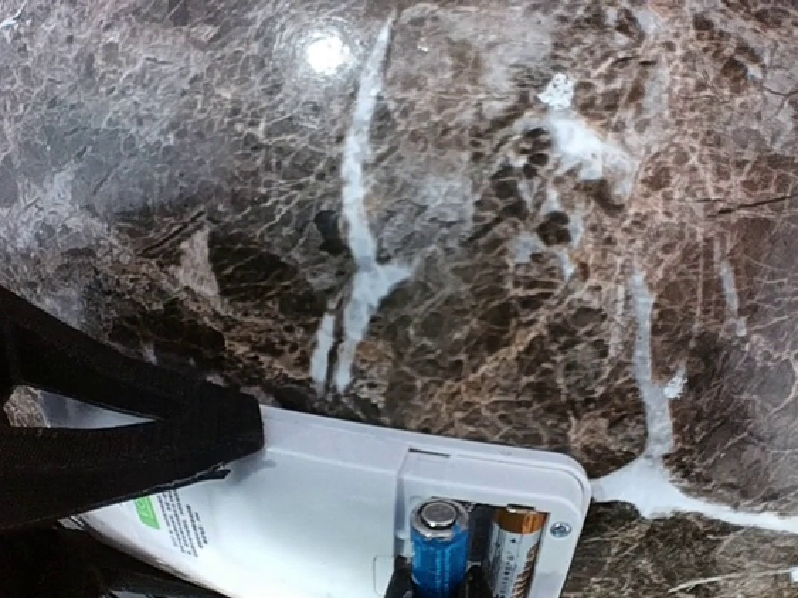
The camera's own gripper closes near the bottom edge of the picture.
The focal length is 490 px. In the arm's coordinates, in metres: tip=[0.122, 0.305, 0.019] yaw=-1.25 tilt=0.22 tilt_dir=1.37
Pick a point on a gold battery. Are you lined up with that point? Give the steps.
Gold battery: pixel (516, 532)
Going straight down, the gripper lands at: (437, 587)
Gap right in the picture ~ 0.015 m
Gap up in the picture ~ 0.019 m
Picture right, in the arm's axes = (cos(yaw), sin(yaw)) = (cos(-1.25), sin(-1.25)) = (0.315, -0.949)
Picture up, in the arm's axes = (-sin(yaw), cos(yaw)) = (0.949, 0.315)
Move = gap right * picture right + gap up * picture up = 0.015 * (0.315, -0.949) + 0.019 * (0.949, 0.315) = (0.023, -0.008) m
Goal = tip + move = (0.122, 0.305) + (0.023, -0.008) = (0.145, 0.297) m
Length of the move = sqrt(0.023**2 + (-0.008)**2) = 0.024 m
Lined up (within 0.02 m)? 0.024 >= 0.02, so no
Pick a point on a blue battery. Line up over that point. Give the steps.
Blue battery: pixel (438, 520)
Going straight down, the gripper lands at: (437, 587)
Gap right in the picture ~ 0.002 m
Gap up in the picture ~ 0.026 m
Picture right, in the arm's axes = (cos(yaw), sin(yaw)) = (cos(-1.25), sin(-1.25)) = (0.315, -0.949)
Picture up, in the arm's axes = (-sin(yaw), cos(yaw)) = (0.949, 0.315)
Move = gap right * picture right + gap up * picture up = 0.002 * (0.315, -0.949) + 0.026 * (0.949, 0.315) = (0.025, 0.006) m
Goal = tip + move = (0.122, 0.305) + (0.025, 0.006) = (0.147, 0.311) m
Length of the move = sqrt(0.025**2 + 0.006**2) = 0.026 m
Lined up before moving (within 0.02 m)? 0.026 >= 0.02, so no
